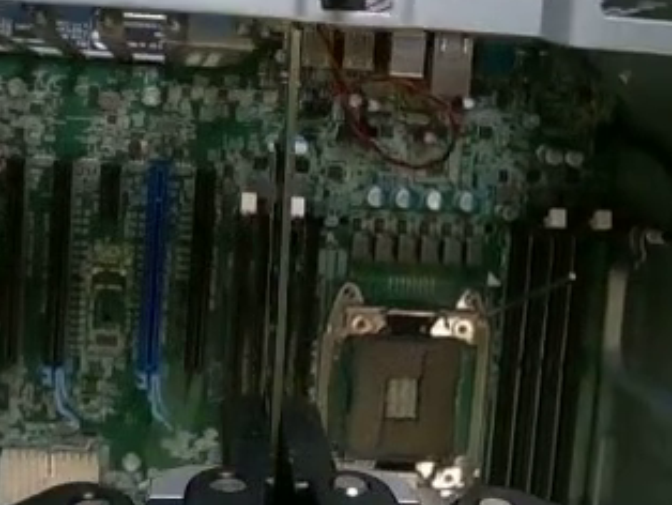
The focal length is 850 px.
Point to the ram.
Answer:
(285, 212)

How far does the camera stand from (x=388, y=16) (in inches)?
8.72

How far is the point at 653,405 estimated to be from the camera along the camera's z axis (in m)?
0.387

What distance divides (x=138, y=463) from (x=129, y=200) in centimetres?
11.8

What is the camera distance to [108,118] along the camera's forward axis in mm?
353

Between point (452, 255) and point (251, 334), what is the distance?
9.7 cm

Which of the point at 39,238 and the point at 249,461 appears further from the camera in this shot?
the point at 39,238

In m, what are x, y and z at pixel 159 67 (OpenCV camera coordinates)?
(-0.077, -0.080, 0.356)

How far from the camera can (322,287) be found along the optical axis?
38.3cm

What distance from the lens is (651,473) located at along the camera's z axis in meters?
0.387

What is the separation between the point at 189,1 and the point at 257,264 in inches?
7.04

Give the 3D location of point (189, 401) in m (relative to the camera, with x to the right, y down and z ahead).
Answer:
(-0.066, 0.066, 0.378)

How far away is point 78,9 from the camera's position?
0.694 feet

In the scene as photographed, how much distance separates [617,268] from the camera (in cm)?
40.7

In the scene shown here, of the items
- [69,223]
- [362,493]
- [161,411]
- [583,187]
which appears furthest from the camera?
[583,187]

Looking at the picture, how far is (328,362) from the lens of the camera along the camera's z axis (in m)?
0.389

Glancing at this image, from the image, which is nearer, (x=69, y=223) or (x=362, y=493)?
(x=362, y=493)

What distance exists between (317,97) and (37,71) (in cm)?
12.3
